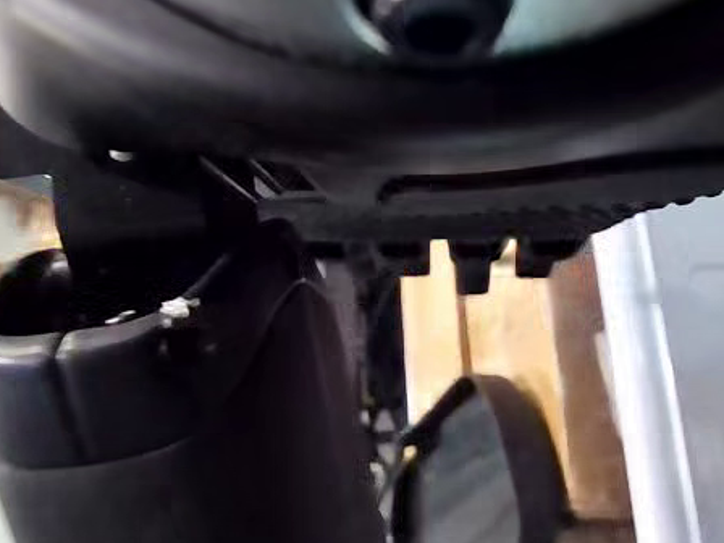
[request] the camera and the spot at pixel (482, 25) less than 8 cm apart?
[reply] yes
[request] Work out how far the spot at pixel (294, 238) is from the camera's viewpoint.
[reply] Close to 7 cm.
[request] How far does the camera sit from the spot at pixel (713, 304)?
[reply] Maybe 32 cm.
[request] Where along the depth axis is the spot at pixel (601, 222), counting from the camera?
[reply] Its depth is about 8 cm.
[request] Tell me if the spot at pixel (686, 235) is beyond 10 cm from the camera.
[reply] yes
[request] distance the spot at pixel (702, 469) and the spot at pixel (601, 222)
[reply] ~31 cm
